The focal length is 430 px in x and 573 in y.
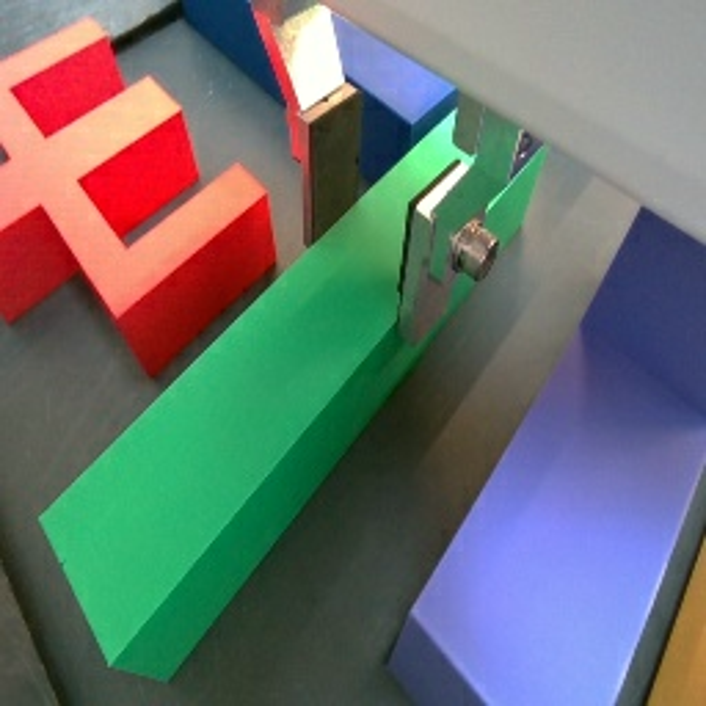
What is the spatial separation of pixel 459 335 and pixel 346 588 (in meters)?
0.089

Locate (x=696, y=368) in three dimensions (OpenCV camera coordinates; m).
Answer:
(0.070, 0.002, 0.085)

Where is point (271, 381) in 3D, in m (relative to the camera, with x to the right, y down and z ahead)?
(-0.021, 0.005, 0.123)

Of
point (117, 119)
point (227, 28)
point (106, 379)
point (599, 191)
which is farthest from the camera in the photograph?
point (227, 28)

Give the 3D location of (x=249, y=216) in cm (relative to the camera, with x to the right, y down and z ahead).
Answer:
(-3.8, -4.2, 17.2)

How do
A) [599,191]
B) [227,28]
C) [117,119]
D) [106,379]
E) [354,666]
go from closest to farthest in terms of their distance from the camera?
[354,666] → [106,379] → [117,119] → [599,191] → [227,28]

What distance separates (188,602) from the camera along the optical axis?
0.110 meters

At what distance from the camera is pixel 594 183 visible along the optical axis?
0.219m

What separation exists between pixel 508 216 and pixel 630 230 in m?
0.103

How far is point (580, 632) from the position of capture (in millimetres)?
72

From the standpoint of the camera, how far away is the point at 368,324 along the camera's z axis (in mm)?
132

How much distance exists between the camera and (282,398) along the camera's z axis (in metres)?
0.121

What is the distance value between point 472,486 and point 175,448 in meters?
0.099

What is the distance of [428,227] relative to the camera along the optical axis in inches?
4.19

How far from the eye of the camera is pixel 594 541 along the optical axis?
78 millimetres

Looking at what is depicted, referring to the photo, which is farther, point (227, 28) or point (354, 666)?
point (227, 28)

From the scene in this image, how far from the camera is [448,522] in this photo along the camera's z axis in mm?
146

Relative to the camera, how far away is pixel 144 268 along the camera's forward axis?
15.6 cm

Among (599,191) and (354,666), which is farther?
(599,191)

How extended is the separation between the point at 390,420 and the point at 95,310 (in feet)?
0.434

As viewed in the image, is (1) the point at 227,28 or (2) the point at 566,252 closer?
(2) the point at 566,252

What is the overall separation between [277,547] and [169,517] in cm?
4.6

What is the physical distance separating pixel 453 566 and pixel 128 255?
0.464 feet
